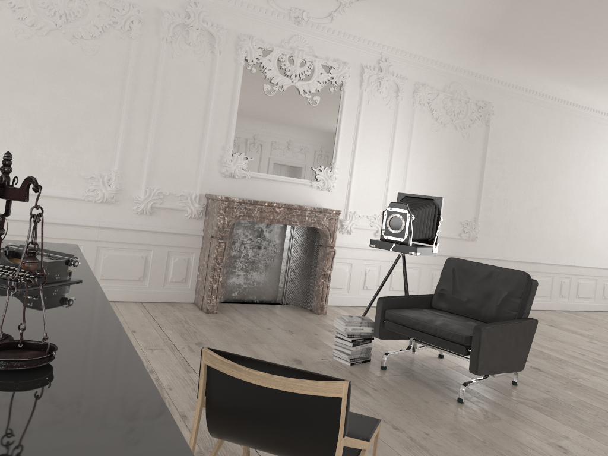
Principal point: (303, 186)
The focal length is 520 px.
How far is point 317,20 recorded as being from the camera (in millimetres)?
6432

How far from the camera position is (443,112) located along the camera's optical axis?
294 inches

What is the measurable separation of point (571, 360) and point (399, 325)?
2.51 meters

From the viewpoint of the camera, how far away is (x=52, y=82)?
5150mm

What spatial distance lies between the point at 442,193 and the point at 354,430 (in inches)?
223

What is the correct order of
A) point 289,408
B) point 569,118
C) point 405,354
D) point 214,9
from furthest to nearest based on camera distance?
1. point 569,118
2. point 214,9
3. point 405,354
4. point 289,408

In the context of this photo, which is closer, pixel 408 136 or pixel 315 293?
pixel 315 293

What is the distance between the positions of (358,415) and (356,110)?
4878 mm

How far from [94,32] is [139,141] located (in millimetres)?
1166

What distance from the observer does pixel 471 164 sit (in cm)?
775

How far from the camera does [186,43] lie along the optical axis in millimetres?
5729

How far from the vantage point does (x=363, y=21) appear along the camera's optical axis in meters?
6.66

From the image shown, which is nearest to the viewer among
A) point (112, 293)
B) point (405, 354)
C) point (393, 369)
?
point (393, 369)

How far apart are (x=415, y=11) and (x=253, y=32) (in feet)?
6.79

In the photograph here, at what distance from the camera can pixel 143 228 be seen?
219 inches

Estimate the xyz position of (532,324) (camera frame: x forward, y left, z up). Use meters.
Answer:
(4.30, -1.87, -1.14)

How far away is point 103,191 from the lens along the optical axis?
538cm

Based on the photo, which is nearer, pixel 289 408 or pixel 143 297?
pixel 289 408

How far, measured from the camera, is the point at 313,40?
21.2 feet

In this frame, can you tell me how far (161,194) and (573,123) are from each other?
688 cm

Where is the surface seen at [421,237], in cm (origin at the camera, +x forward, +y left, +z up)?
(517, -116, -51)

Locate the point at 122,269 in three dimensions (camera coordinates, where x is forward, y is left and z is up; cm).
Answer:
(551, 191, -88)

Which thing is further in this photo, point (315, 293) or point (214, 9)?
point (315, 293)
